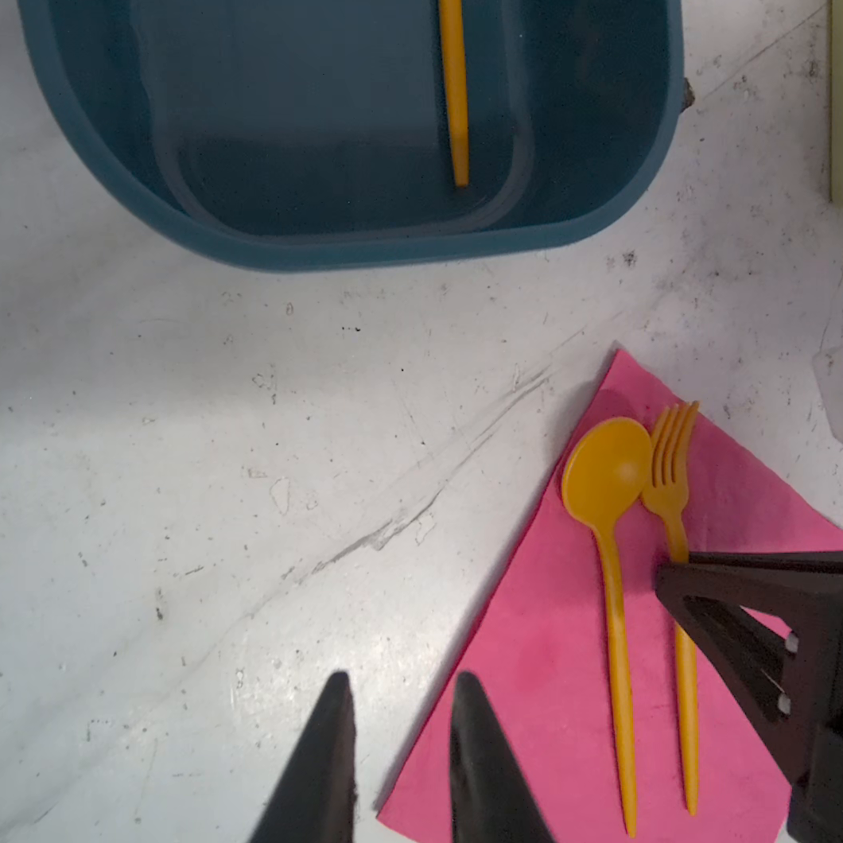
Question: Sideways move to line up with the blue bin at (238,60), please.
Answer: From here, 53 millimeters to the left.

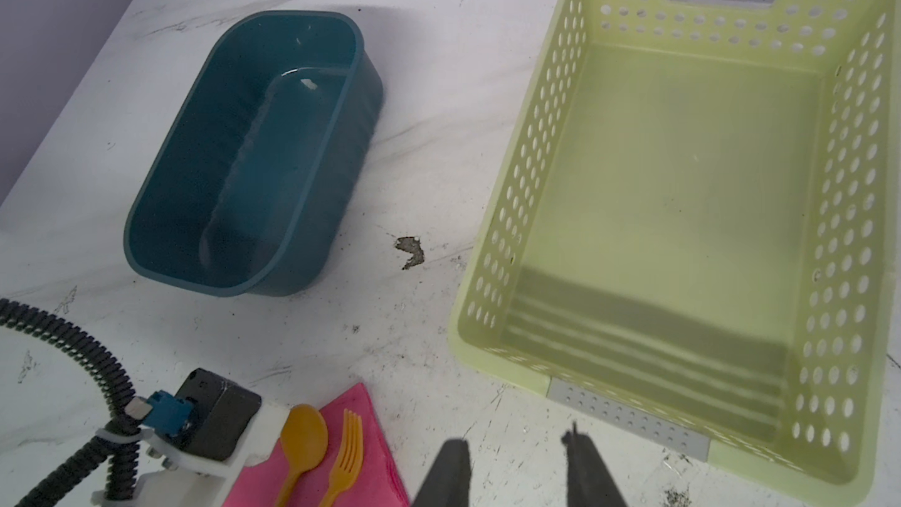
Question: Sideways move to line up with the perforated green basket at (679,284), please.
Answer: From here, 123 millimeters to the right.

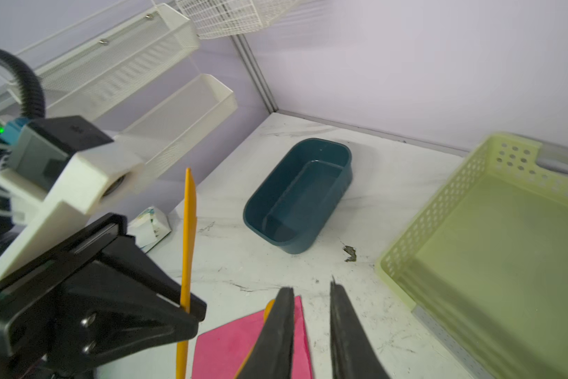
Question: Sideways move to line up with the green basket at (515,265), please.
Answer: From here, 288 millimeters to the right.

